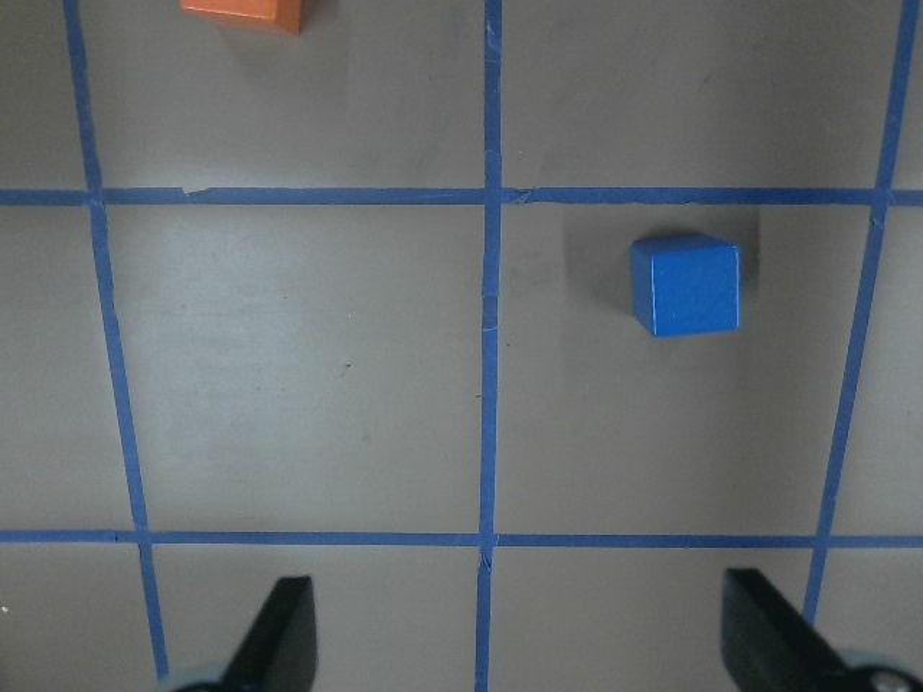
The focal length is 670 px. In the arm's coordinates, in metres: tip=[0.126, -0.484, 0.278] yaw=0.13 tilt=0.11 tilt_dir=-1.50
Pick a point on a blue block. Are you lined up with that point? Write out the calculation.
Blue block: at (684, 274)
Where the gripper would land: (488, 346)
Gap right in the image: about 0.108 m
Gap up in the image: about 0.049 m
Image right, in the arm's axes = (cos(yaw), sin(yaw)) = (cos(0.13), sin(0.13)) = (0.992, 0.130)
Image up, in the arm's axes = (-sin(yaw), cos(yaw)) = (-0.130, 0.992)
Move = gap right * image right + gap up * image up = 0.108 * (0.992, 0.130) + 0.049 * (-0.130, 0.992) = (0.101, 0.063) m
Goal = tip + move = (0.126, -0.484) + (0.101, 0.063) = (0.227, -0.421) m
Distance to move = sqrt(0.101^2 + 0.063^2) = 0.119 m
Lined up (within 0.02 m)? 0.119 >= 0.02, so no
